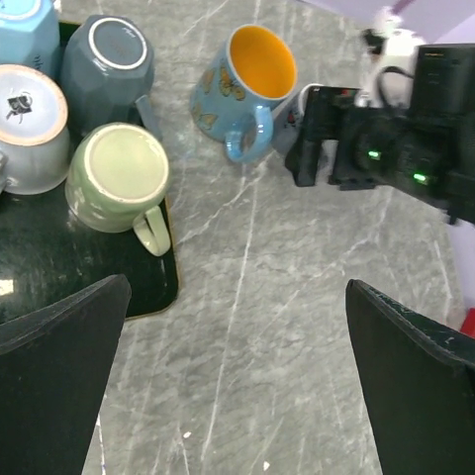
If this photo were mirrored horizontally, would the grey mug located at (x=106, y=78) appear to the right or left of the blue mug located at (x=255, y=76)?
Right
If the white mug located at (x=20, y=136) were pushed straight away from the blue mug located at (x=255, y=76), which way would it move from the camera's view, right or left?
Left
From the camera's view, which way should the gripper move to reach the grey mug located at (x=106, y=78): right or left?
Left
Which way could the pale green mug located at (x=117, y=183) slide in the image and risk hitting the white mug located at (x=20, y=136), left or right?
Left
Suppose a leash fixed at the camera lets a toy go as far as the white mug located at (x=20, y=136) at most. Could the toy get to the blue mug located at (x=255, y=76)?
No
